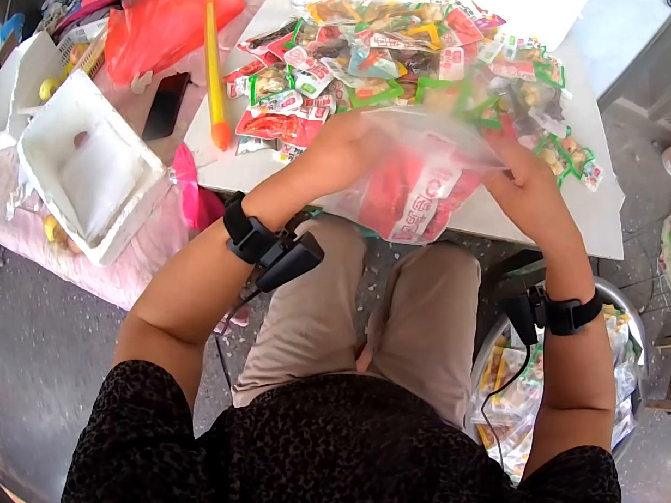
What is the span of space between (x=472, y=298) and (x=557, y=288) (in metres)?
0.23

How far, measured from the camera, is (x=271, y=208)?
27.5 centimetres

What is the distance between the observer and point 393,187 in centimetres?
32.4

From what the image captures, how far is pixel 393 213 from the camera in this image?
0.35 meters

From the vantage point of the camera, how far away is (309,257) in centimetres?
31.2

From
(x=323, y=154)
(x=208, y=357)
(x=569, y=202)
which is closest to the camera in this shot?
(x=323, y=154)

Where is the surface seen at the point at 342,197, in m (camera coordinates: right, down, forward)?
(0.008, -0.062, 0.382)

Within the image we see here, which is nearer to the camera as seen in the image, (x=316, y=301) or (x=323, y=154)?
(x=323, y=154)

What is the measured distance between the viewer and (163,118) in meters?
0.58

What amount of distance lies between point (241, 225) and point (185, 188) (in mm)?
271

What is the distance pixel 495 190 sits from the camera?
0.856 ft

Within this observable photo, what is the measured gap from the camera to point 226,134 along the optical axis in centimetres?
48.8

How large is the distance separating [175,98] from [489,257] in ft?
3.07

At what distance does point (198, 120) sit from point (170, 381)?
439 millimetres

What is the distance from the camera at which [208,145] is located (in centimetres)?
50.2

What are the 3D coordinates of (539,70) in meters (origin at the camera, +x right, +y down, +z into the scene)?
(0.413, -0.375, 0.520)

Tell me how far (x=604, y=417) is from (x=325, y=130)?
0.40 meters

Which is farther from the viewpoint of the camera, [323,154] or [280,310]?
[280,310]

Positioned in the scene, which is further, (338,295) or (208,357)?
(208,357)

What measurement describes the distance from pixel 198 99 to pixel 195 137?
6.21 inches

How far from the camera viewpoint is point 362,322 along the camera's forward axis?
903mm

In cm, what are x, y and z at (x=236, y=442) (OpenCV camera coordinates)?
(-7.7, 13.9, 20.9)

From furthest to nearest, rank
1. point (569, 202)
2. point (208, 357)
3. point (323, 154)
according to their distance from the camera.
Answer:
point (208, 357) → point (569, 202) → point (323, 154)
